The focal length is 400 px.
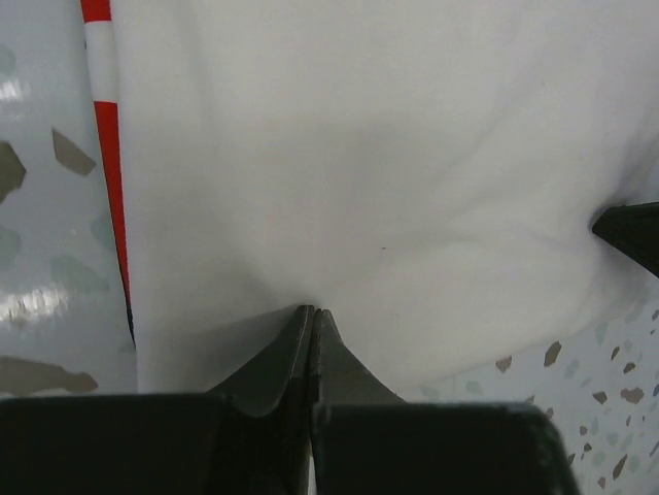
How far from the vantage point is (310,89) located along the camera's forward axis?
0.13 meters

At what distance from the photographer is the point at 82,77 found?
10.9 cm

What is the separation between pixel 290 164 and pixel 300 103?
20 mm

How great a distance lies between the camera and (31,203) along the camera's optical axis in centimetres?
11.0

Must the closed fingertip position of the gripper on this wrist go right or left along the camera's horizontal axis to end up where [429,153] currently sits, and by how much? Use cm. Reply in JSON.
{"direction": "right", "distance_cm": 4.4}

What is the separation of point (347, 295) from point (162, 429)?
0.13m

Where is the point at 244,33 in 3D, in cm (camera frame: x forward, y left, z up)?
(12.0, 2.8, 6.6)

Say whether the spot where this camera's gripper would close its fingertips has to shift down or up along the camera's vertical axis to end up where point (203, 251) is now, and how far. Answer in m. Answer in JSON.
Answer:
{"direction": "up", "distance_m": 0.024}

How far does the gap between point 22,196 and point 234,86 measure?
0.07 meters

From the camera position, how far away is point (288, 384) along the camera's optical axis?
8.0 cm

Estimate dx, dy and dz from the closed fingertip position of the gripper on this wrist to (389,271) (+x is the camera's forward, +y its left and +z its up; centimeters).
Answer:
(1.3, -3.0, 1.6)

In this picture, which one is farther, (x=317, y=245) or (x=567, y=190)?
(x=567, y=190)

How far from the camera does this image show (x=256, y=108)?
12.7 centimetres

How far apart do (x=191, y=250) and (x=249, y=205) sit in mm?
24

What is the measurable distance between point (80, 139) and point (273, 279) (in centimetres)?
7.1

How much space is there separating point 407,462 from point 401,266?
0.14m

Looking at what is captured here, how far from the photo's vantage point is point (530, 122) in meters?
0.17

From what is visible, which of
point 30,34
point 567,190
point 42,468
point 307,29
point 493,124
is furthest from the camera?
point 567,190

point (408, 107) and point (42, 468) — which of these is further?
point (408, 107)

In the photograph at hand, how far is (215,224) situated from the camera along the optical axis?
12.9cm

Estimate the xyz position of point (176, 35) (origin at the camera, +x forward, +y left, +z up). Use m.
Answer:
(0.112, 0.045, 0.061)

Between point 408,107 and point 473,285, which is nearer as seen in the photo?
point 408,107

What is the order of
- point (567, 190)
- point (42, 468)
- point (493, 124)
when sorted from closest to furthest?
1. point (42, 468)
2. point (493, 124)
3. point (567, 190)

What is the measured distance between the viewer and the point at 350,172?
144 mm

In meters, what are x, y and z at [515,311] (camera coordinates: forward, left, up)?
(0.196, -0.088, -0.030)

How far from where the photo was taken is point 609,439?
27.9 centimetres

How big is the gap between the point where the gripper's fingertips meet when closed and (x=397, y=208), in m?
0.05
